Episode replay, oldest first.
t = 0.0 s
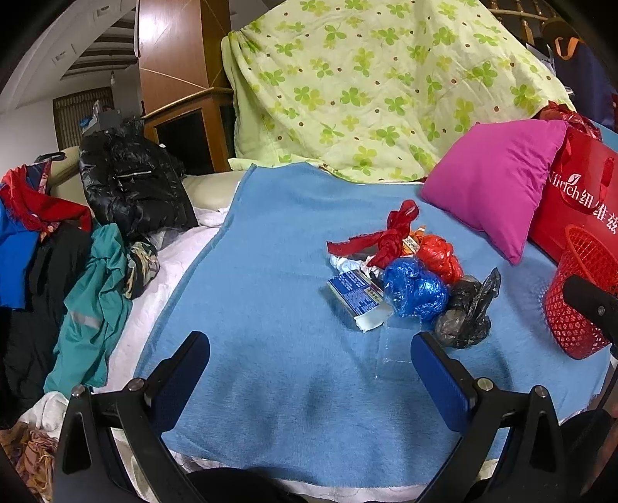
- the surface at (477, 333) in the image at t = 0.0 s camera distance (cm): 22.3
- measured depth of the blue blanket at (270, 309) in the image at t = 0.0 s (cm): 34.9
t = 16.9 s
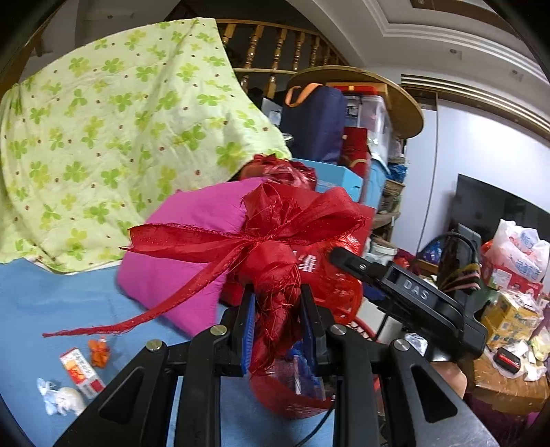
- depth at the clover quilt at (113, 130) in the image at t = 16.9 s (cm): 66.4
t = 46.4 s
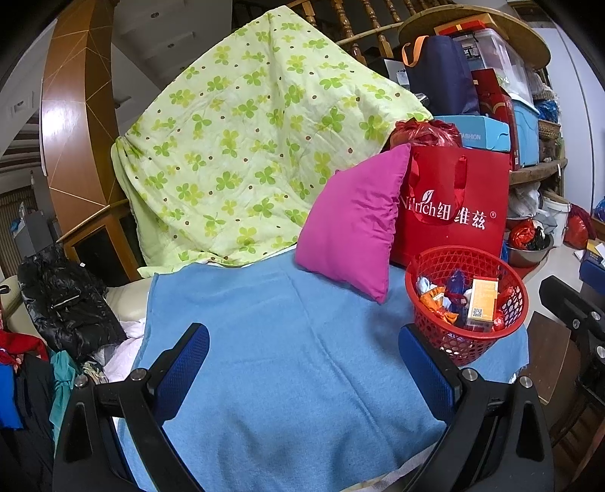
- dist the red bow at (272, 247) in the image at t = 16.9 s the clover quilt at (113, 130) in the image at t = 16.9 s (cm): 103.4
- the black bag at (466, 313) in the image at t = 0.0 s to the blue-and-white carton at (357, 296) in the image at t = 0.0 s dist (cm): 14.1
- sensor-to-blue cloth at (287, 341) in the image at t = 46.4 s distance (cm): 48.3
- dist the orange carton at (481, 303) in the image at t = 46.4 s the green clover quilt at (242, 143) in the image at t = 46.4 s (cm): 113.4
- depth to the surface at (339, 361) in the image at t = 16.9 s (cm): 6.2
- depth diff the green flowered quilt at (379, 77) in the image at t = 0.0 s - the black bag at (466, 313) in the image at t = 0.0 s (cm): 54.3
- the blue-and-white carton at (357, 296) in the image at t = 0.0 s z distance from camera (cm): 29.8
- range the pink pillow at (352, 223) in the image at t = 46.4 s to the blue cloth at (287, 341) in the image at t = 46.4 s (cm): 31.3
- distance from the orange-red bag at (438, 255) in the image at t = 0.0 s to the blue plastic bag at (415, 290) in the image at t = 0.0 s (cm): 9.5
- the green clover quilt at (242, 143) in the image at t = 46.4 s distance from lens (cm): 101.9
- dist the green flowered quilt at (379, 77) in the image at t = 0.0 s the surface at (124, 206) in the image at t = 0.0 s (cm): 108.2
